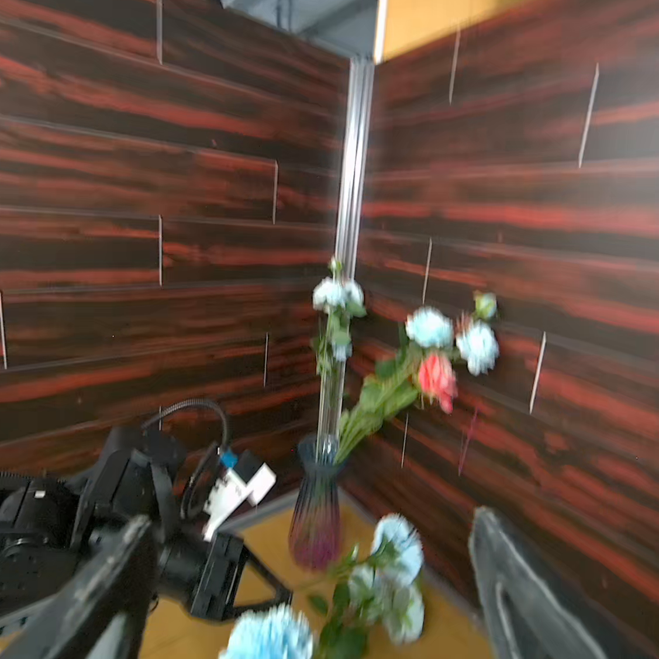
Looking through the wrist camera, the vertical separation between the gripper's forward line and the blue carnation at pixel (270, 638) is 24.2 cm down.
Relative to the gripper, the blue carnation at pixel (270, 638) is on the left.
